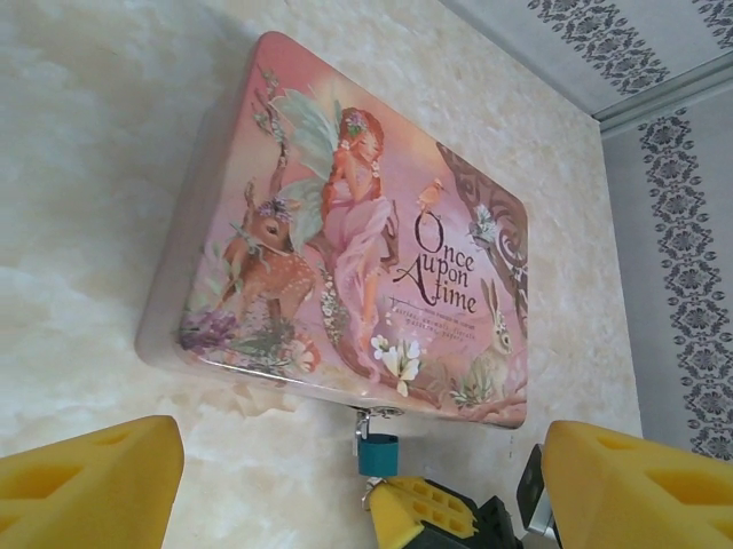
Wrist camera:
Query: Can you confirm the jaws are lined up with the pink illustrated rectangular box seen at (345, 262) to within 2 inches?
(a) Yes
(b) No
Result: (a) Yes
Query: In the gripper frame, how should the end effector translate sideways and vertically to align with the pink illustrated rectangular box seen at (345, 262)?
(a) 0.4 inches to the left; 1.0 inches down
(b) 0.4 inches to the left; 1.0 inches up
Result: (a) 0.4 inches to the left; 1.0 inches down
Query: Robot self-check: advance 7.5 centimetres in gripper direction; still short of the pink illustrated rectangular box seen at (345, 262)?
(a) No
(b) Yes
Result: (b) Yes
